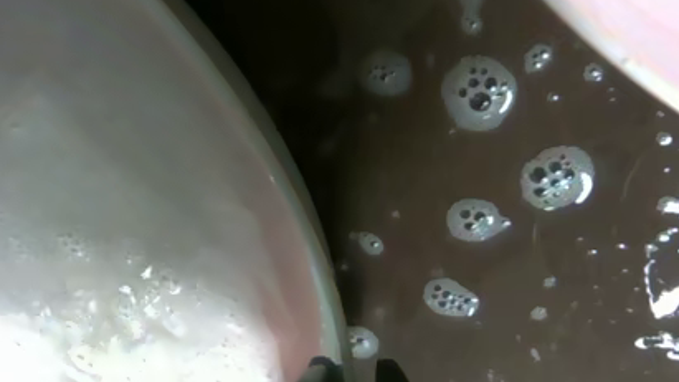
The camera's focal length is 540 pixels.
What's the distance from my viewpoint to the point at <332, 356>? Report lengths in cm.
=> 10.6 centimetres.
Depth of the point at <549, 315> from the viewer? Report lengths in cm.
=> 9.6 centimetres.
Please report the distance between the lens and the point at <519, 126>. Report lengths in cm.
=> 8.1 centimetres.
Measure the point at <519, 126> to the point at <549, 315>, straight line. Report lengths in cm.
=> 3.7 centimetres.
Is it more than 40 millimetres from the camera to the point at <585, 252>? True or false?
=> True.
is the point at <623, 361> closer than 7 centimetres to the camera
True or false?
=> False.
